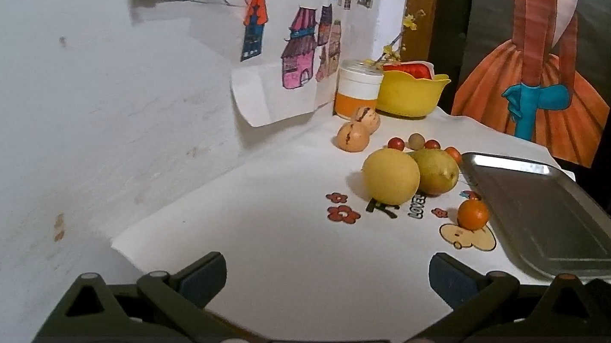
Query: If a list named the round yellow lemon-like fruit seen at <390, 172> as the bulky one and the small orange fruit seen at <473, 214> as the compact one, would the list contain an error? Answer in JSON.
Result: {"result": "no"}
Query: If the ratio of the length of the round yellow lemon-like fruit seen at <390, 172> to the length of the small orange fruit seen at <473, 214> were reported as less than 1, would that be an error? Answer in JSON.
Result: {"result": "yes"}
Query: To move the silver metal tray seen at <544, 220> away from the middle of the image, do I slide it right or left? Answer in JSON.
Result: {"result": "right"}
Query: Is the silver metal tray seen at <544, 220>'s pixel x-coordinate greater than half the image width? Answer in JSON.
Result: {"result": "yes"}
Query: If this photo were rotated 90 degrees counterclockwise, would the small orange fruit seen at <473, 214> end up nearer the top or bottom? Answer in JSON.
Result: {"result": "top"}
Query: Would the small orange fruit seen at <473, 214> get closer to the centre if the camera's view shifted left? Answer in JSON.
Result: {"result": "no"}
